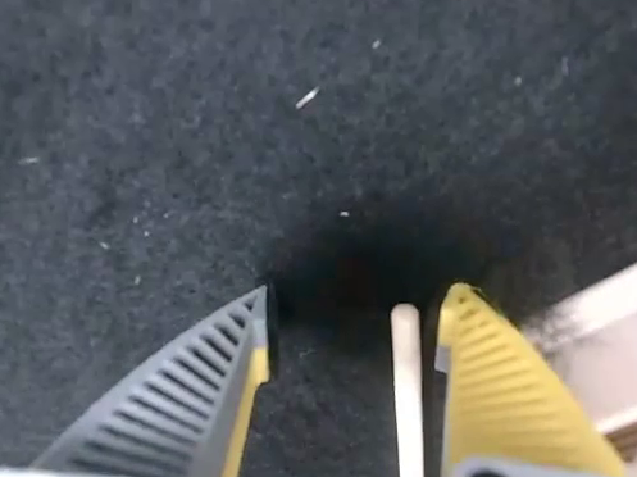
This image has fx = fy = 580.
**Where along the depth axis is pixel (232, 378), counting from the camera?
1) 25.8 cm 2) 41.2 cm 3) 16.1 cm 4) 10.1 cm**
4

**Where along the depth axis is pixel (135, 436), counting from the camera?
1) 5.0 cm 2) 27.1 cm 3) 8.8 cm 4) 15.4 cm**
3

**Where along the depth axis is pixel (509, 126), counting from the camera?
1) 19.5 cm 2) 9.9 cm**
2

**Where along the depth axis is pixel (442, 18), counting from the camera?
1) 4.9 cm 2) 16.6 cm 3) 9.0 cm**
3

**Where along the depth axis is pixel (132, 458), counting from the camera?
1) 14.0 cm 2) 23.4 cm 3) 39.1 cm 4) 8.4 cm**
4

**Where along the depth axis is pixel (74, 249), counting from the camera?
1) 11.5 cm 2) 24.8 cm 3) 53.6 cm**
1

